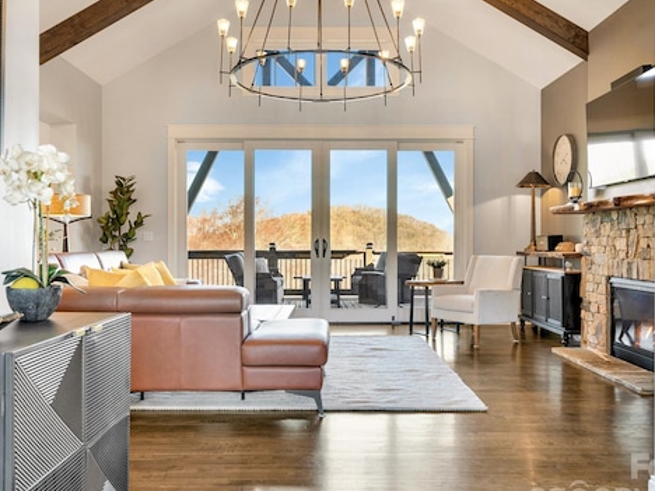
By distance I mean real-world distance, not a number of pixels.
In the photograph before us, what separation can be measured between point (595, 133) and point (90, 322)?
4.90m

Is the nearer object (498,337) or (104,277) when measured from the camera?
(104,277)

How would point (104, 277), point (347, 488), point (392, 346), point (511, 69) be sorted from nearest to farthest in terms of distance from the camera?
point (347, 488)
point (104, 277)
point (392, 346)
point (511, 69)

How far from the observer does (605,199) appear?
17.3ft

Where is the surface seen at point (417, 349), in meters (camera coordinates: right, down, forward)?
(0.83, 0.96, 5.66)

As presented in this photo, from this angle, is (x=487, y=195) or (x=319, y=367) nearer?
(x=319, y=367)

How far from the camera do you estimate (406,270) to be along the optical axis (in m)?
7.61

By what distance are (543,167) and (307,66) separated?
3144 millimetres

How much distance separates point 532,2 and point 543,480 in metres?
4.82

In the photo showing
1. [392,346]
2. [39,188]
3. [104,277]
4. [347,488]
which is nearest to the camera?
[39,188]

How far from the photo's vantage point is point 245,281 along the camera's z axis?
7569 mm

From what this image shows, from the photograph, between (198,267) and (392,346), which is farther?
(198,267)

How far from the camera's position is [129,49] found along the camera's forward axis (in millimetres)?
7001

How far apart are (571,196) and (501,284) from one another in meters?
1.17

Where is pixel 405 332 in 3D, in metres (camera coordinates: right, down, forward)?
(0.87, 0.97, 6.86)

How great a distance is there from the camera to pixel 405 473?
2696mm

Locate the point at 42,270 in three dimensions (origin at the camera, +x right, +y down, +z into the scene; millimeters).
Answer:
(-944, 83, 2027)

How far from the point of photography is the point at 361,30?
7.52 metres

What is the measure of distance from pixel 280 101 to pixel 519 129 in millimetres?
2976

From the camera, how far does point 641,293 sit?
462cm

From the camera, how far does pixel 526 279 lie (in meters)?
6.76

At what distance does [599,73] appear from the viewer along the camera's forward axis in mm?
5787

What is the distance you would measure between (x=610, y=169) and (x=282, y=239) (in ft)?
12.6
